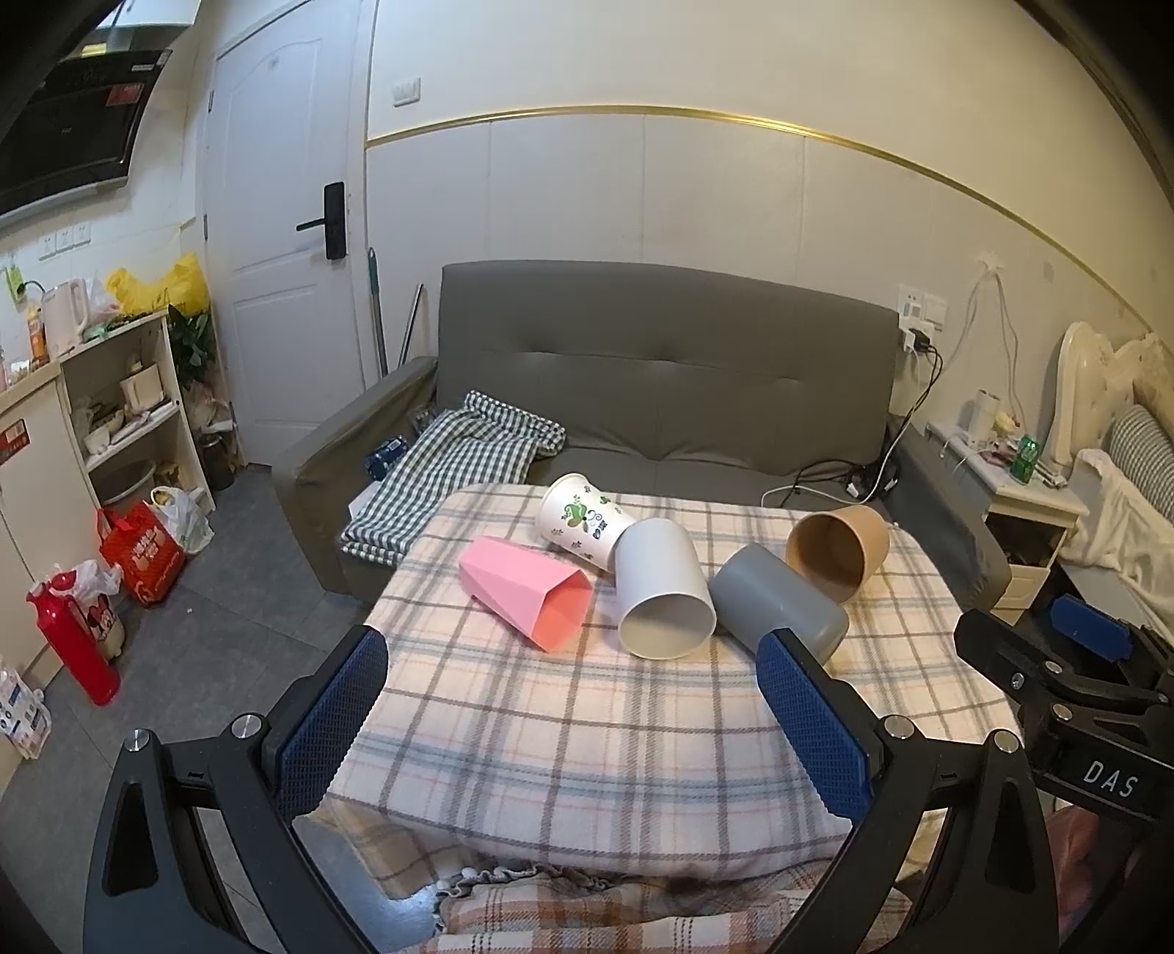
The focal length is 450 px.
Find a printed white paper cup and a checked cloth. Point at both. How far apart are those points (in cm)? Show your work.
Printed white paper cup: pixel (580, 518), depth ≈ 38.8 cm
Checked cloth: pixel (486, 442), depth ≈ 95.9 cm
Offset across the image ≈ 23.9 cm
Depth offset = 95.9 - 38.8 = 57.1 cm
Total distance = √(offset across the image² + depth offset²) = √(23.9² + 57.1²) = 61.9 cm
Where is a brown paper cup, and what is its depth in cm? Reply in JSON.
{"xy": [837, 548], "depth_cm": 40.1}
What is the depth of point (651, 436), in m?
1.049
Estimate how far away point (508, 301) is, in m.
1.014
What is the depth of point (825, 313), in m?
0.856
